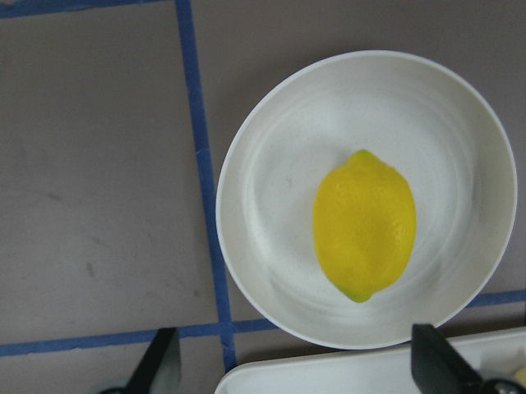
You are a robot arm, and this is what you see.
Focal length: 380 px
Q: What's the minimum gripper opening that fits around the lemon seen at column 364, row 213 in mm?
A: 67 millimetres
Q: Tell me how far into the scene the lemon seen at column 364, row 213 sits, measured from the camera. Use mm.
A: The lemon seen at column 364, row 213 sits about 214 millimetres away.
